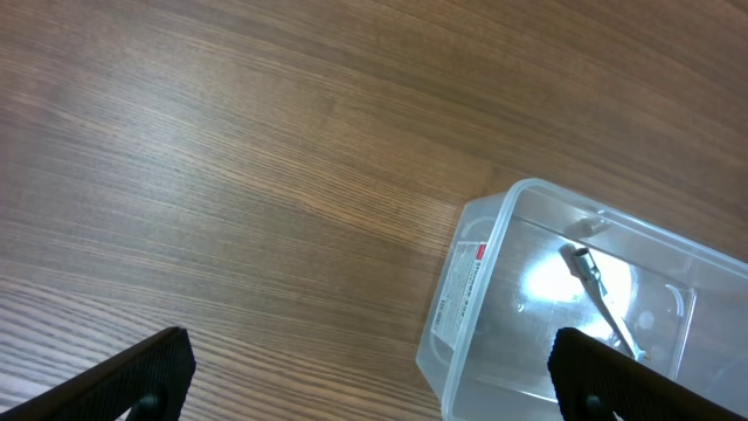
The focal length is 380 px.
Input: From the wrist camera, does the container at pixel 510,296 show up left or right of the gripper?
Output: Right
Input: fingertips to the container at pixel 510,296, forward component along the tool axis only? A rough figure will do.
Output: About 22 cm
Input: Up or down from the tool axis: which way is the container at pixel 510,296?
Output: Down
